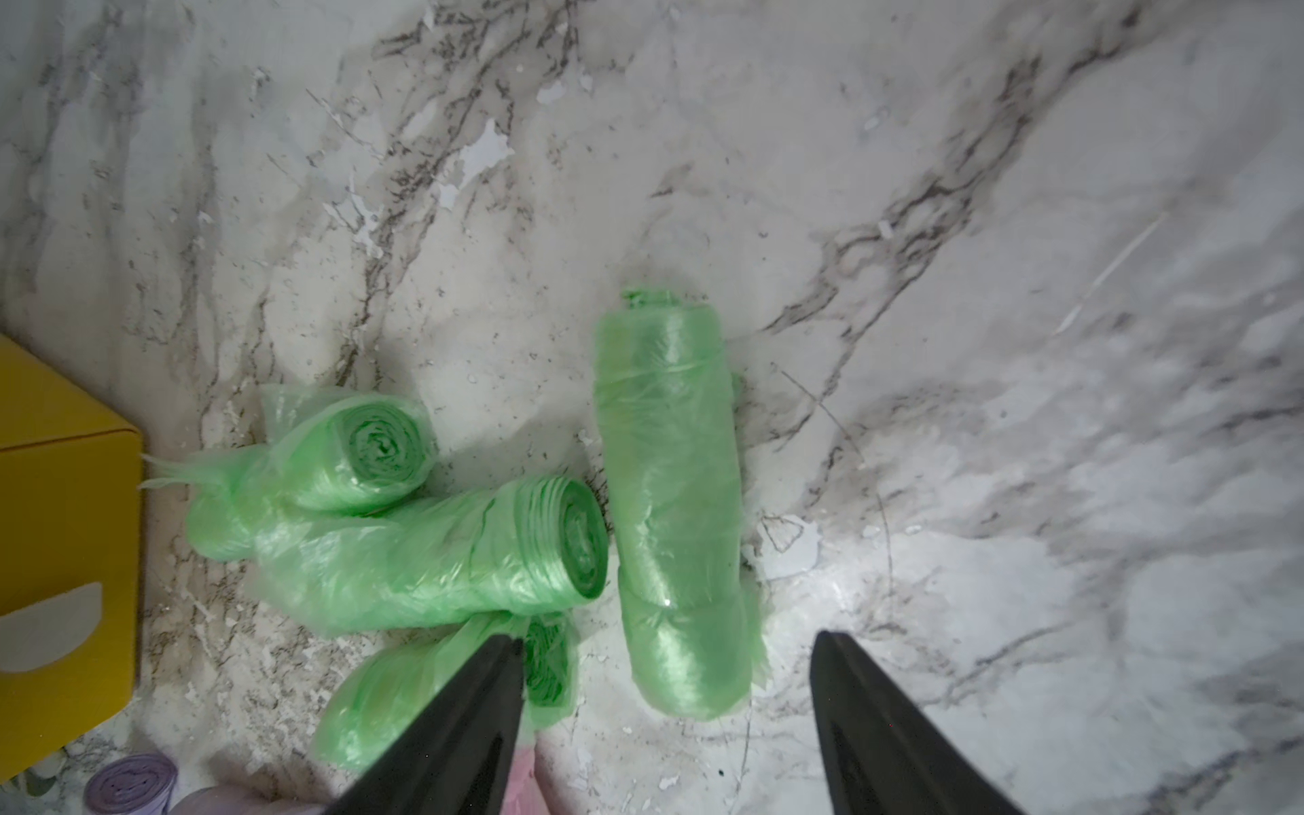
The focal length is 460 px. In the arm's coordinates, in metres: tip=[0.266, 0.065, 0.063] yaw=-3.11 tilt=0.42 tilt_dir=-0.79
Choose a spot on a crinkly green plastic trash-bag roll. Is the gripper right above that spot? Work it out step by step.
Crinkly green plastic trash-bag roll: at (663, 388)
Spot straight below the gripper: (687, 595)
Error right in the picture ~ -0.006 m
Error up in the picture ~ 0.051 m
Picture right, in the arm's axes = (cos(yaw), sin(yaw)) = (cos(-3.11), sin(-3.11)) = (-1.000, -0.032)
Picture up, in the arm's axes = (-sin(yaw), cos(yaw)) = (0.032, -1.000)
Move = error right * picture right + error up * picture up = -0.006 * (-1.000, -0.032) + 0.051 * (0.032, -1.000) = (0.008, -0.051) m
New position = tip + move = (0.266, 0.065) + (0.008, -0.051) = (0.274, 0.014) m
Distance to move = sqrt(0.008**2 + (-0.051)**2) = 0.052 m
Lined up (within 0.02 m)? 0.052 >= 0.02, so no
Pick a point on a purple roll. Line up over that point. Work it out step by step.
Purple roll: at (129, 788)
Spot straight below the gripper: (687, 595)
Error right in the picture ~ -0.343 m
Error up in the picture ~ -0.189 m
Picture right, in the arm's axes = (cos(yaw), sin(yaw)) = (cos(-3.11), sin(-3.11)) = (-1.000, -0.032)
Picture up, in the arm's axes = (-sin(yaw), cos(yaw)) = (0.032, -1.000)
Move = error right * picture right + error up * picture up = -0.343 * (-1.000, -0.032) + (-0.189) * (0.032, -1.000) = (0.337, 0.200) m
New position = tip + move = (0.266, 0.065) + (0.337, 0.200) = (0.603, 0.265) m
Distance to move = sqrt(0.337**2 + 0.200**2) = 0.392 m
Lined up to begin with (within 0.02 m)? 0.392 >= 0.02, so no
